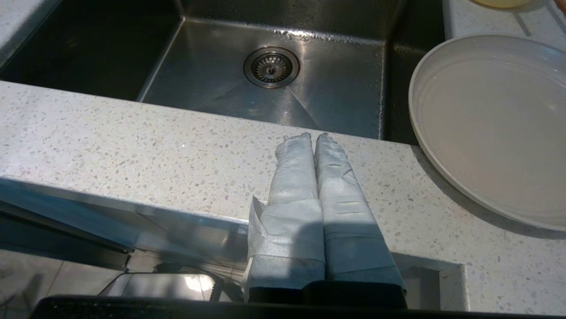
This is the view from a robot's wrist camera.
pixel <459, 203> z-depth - 23.1 centimeters
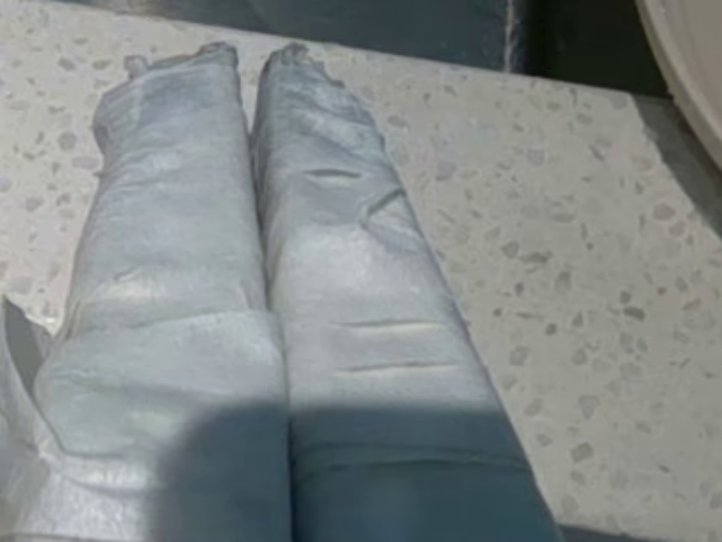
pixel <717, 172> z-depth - 27.0 centimeters
